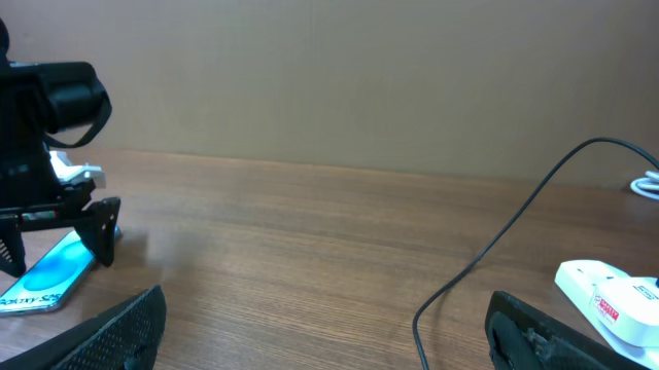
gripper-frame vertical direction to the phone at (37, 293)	down
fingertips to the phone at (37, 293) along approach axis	19.5cm
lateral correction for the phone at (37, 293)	left 30.6cm
